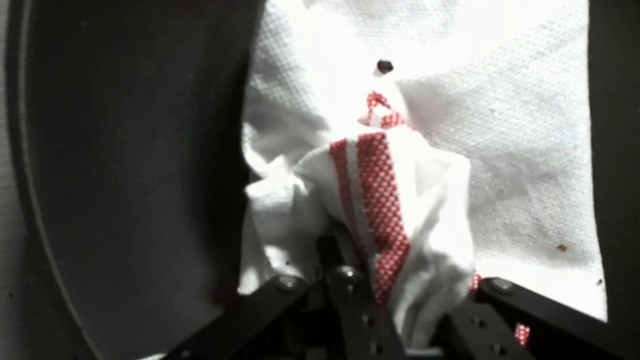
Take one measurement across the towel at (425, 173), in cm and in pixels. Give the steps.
Physical size ≈ 12.3 cm
Endpoints: (253, 173), (591, 173)
Size in pixels = 591 - 253 = 338 px
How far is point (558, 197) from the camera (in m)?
0.153
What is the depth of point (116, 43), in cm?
16.0
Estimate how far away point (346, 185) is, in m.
0.127
